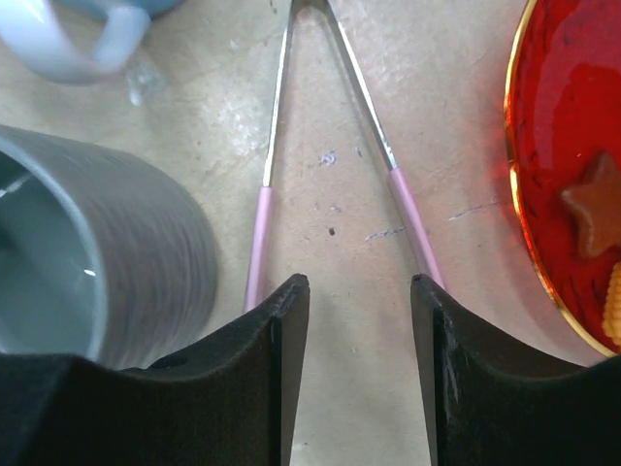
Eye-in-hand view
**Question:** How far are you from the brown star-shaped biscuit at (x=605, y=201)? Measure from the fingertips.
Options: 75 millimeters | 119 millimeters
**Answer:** 119 millimeters

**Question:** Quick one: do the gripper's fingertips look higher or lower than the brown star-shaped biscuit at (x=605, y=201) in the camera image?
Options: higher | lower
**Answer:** lower

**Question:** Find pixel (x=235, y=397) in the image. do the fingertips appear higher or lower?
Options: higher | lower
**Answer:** higher

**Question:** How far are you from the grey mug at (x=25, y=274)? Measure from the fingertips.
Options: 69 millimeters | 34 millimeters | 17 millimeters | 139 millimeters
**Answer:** 139 millimeters

